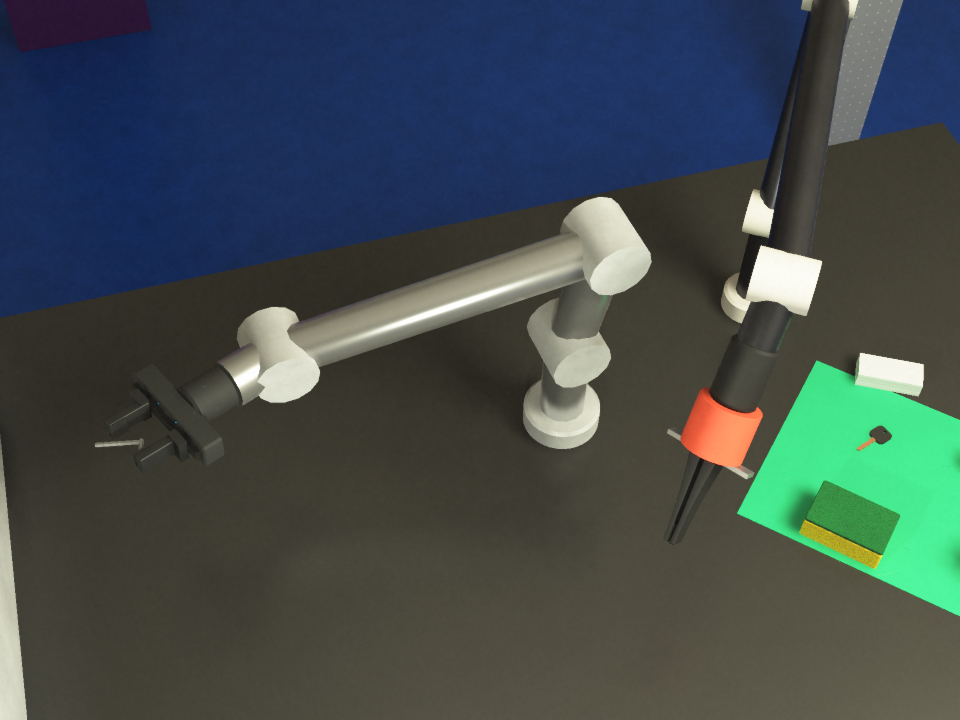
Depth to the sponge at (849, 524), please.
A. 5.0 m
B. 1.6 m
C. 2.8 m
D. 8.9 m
B.
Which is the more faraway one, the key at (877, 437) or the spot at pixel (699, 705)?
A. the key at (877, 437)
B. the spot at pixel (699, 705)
A.
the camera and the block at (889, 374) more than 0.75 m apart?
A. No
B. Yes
B.
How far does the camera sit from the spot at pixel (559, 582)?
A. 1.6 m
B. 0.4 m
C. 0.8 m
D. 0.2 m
A.
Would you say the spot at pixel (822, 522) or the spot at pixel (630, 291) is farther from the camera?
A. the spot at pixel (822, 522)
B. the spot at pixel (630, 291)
B.
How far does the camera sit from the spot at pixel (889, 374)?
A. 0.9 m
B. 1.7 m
B.
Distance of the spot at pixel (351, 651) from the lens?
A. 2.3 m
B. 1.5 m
B.
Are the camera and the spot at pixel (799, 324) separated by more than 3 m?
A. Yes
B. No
B.
